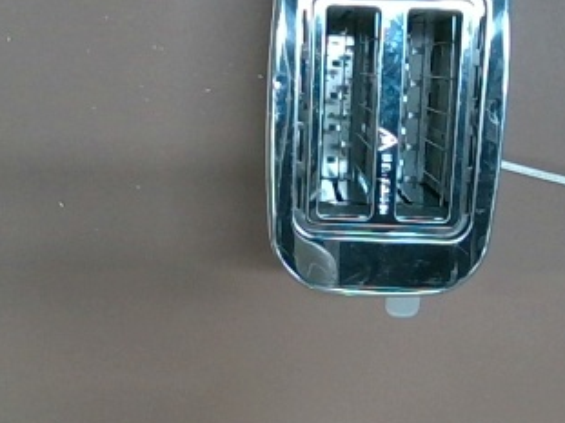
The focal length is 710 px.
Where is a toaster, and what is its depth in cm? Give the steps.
Location: (387, 46)
Endpoints: (268, 100), (504, 110)
Span in the image = √((504 − 268)² + (110 − 100)²) = 236 px
Actual span ≈ 15.4 cm
Distance from the camera = focal length × actual span / span in the image = 710 × 15.4 / 236 = 46.3 cm
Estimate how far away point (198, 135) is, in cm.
63.3
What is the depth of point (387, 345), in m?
0.67
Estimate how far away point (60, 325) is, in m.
0.66
